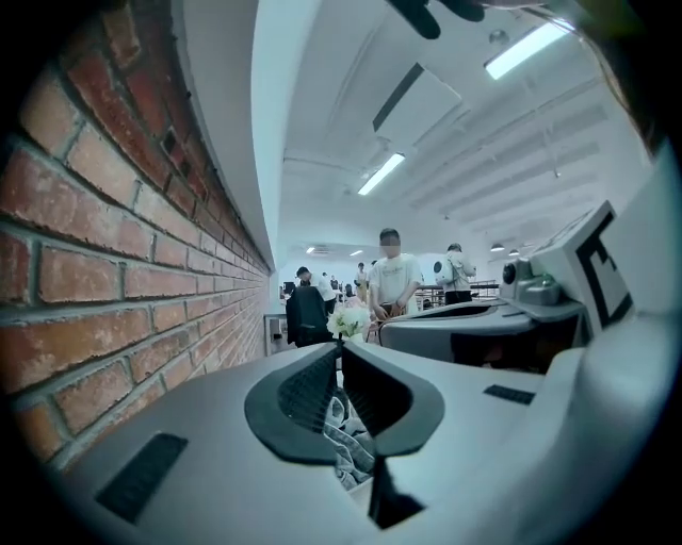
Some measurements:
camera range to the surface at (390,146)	5.3 feet
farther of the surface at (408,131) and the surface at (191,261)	the surface at (408,131)
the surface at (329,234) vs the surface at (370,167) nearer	the surface at (370,167)
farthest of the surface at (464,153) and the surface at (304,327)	the surface at (464,153)
